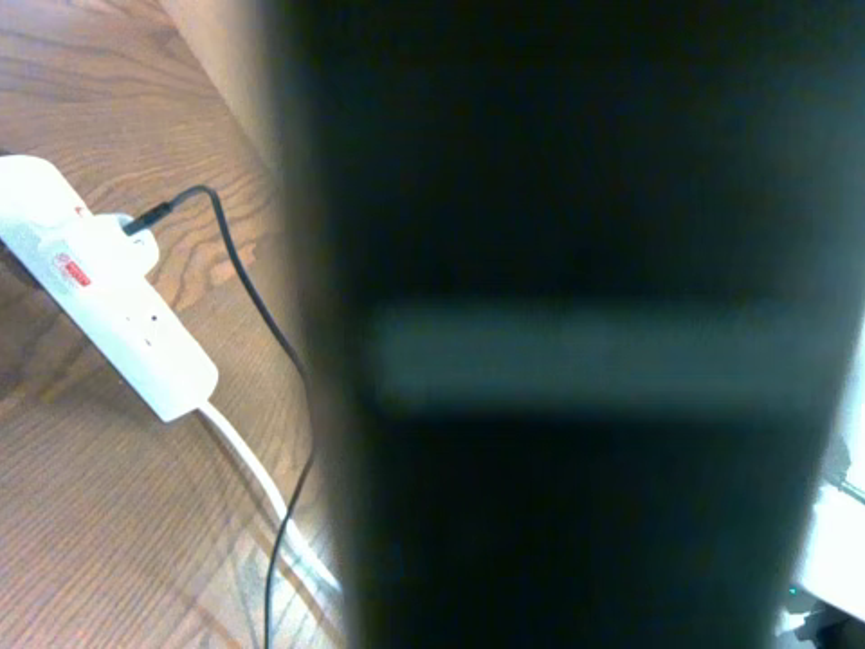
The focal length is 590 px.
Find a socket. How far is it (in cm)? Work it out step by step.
Position in the image: (89, 262)
Opposite edges: (61, 308), (147, 231)
Span in the image = √((147 − 61)² + (308 − 231)²) = 115 px
Physical span ≈ 7.6 cm
Depth = focal length × physical span / span in the image = 590 × 7.6 / 115 = 39.0 cm
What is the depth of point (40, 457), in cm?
34.3
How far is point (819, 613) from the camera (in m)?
0.378
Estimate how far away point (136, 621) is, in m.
0.353
